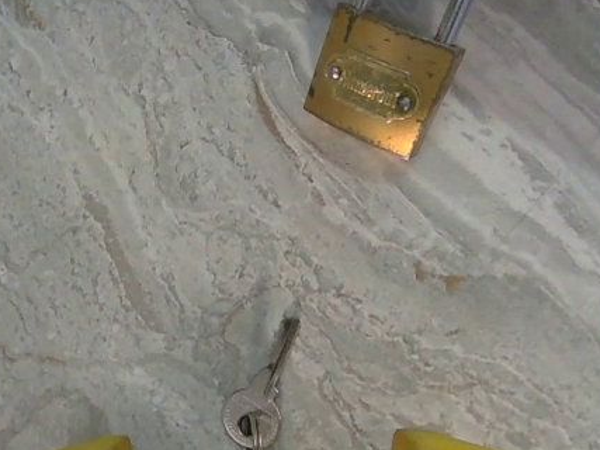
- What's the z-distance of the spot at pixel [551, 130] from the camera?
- Close to 13.4cm.
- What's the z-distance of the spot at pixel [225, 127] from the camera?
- Close to 15.3cm.
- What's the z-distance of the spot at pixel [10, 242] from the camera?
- Close to 16.3cm.
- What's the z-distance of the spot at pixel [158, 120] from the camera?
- Close to 15.8cm.
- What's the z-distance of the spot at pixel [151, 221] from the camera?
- Close to 15.3cm.
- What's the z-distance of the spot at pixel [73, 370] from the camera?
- Close to 15.1cm.
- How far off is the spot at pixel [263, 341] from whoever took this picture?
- The camera is 14.1cm from the spot at pixel [263, 341].
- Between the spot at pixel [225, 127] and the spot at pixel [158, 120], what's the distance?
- Roughly 2.1cm in a straight line.
